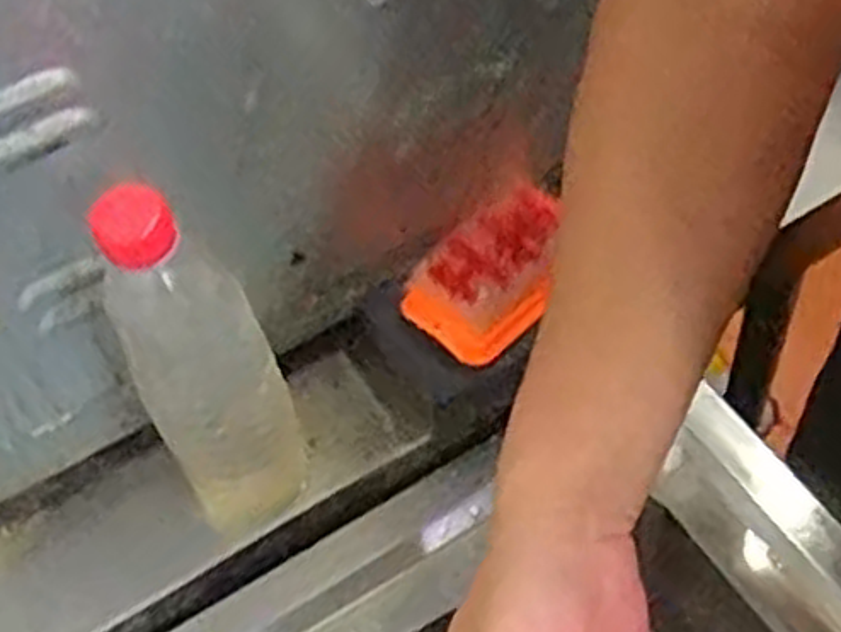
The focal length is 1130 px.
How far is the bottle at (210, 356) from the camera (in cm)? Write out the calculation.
Edge pixels: (117, 184), (272, 517)
True span ≈ 18.2 cm
Span in pixels = √((272 - 117)² + (517 - 184)²) = 367 px
Distance from the camera = focal length · true span / span in pixels = 1130 · 18.2 / 367 = 56.0 cm
